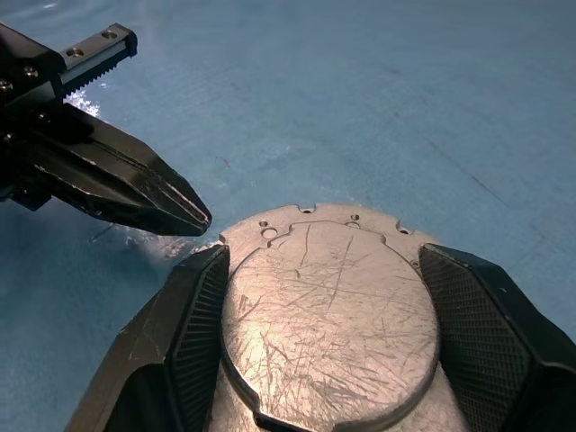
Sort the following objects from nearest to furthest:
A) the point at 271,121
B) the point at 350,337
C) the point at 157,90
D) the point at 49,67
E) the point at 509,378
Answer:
the point at 509,378 → the point at 350,337 → the point at 49,67 → the point at 271,121 → the point at 157,90

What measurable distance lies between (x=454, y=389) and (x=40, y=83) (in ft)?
0.505

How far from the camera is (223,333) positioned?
8.6cm

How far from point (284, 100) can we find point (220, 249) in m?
0.187

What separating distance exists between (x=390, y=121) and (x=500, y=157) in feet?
0.233

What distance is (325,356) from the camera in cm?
8.0

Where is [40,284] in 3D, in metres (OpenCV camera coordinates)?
(-0.114, 0.032, 0.163)

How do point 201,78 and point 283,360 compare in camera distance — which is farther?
point 201,78

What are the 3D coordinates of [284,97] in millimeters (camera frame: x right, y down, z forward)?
(0, -88, 263)

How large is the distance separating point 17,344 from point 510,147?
0.273 m

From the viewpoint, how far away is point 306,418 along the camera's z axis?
7.1 cm

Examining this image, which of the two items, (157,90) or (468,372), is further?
(157,90)

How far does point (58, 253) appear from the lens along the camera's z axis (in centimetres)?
17.4

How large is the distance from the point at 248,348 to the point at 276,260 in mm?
27

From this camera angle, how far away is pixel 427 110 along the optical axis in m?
0.245

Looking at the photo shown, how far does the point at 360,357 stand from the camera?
0.080 meters

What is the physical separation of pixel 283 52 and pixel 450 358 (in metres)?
0.289

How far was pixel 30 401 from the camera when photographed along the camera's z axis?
0.426 feet

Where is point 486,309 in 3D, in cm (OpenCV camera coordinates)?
(4.1, 1.9, 7.1)

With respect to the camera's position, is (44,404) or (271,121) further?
(271,121)

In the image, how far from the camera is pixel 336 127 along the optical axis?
0.771ft

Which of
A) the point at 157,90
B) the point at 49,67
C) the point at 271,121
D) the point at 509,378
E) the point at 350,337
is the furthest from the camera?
the point at 157,90

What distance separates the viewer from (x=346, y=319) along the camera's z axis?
0.286 feet
